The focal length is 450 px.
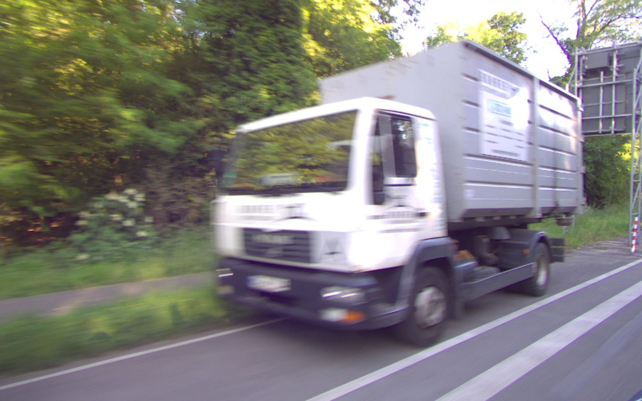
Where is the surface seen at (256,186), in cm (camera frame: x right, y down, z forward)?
(-71, -15, 484)

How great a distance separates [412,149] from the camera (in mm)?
4391

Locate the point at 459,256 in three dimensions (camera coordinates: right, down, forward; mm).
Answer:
(1789, 705, 6089)

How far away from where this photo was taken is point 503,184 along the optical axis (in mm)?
6060

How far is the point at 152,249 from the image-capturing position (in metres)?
9.56

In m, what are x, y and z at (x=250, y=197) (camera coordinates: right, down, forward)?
(-0.79, -0.04, 4.87)

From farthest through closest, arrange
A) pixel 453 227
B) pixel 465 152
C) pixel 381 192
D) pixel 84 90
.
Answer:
pixel 84 90, pixel 453 227, pixel 465 152, pixel 381 192

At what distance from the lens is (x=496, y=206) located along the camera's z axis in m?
5.90

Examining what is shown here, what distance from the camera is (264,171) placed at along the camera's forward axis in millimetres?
4902

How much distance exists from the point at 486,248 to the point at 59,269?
7.25m

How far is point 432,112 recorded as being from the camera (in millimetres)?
4938

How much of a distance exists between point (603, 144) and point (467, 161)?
30.3 meters

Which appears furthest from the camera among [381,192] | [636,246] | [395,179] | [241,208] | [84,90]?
[636,246]

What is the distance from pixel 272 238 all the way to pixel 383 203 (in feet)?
3.92

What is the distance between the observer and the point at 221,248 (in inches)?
205

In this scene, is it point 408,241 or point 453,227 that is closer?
point 408,241

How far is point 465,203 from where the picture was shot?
532cm

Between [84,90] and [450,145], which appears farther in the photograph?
[84,90]

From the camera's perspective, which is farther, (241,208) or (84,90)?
(84,90)

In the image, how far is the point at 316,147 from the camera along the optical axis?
5916 millimetres

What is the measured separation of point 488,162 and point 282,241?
2.84 metres

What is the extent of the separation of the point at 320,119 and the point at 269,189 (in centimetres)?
88

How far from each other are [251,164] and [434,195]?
2277mm
